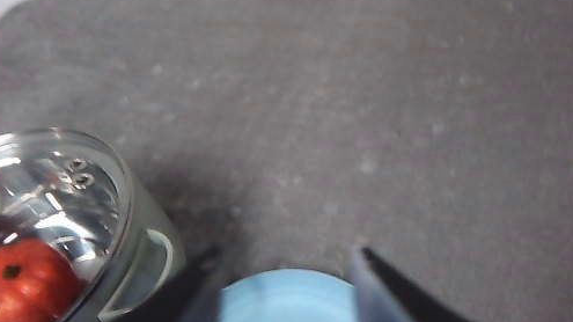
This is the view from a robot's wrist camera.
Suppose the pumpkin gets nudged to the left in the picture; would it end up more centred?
no
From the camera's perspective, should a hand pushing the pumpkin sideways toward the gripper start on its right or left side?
left
